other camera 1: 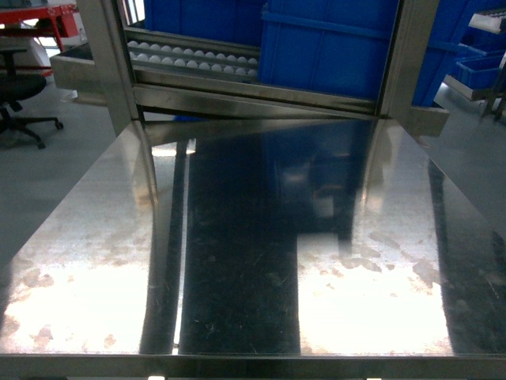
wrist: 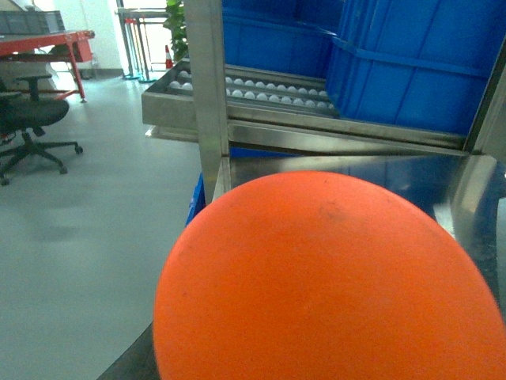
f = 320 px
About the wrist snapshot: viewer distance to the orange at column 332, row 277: 0.063 m
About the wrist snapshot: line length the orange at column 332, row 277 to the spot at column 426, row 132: 0.825 m
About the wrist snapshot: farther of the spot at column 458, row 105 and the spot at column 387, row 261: the spot at column 458, row 105
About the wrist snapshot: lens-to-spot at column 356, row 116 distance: 0.799 m
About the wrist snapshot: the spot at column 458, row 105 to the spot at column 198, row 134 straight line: 0.626 m
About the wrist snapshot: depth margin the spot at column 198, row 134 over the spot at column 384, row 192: 0.621 m
